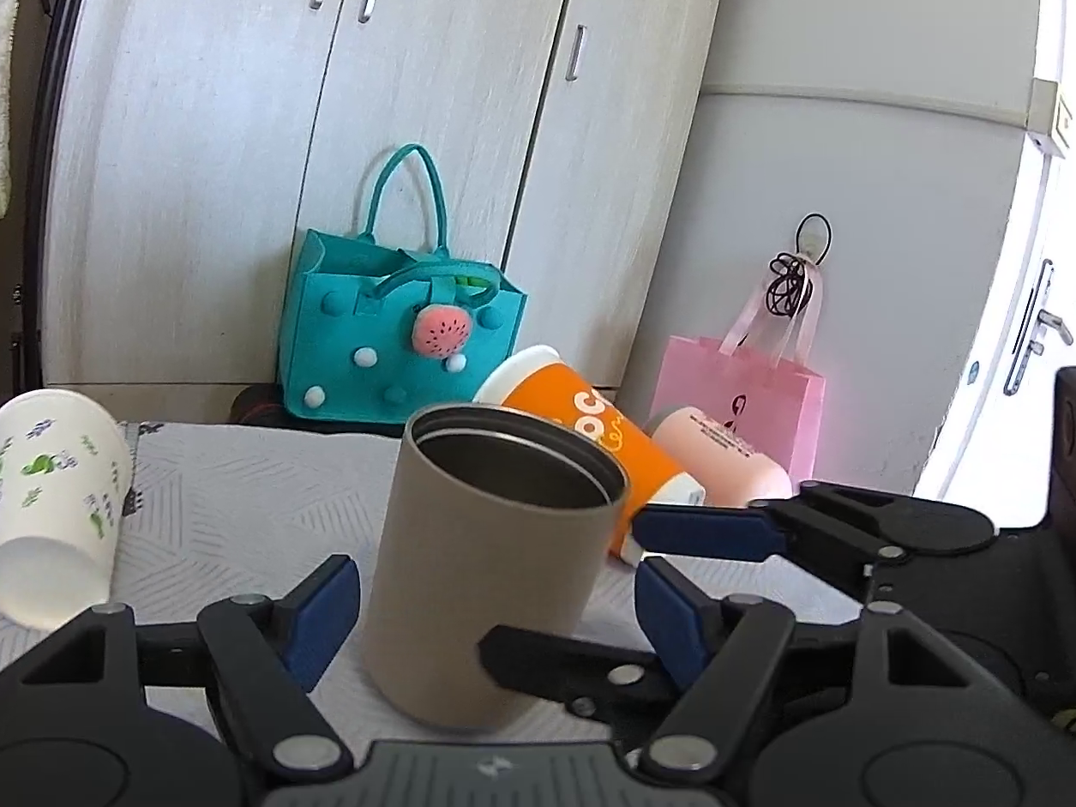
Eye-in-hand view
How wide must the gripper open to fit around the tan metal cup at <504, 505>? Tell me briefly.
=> The physical width of the tan metal cup at <504, 505> comes out to 7.0 cm.
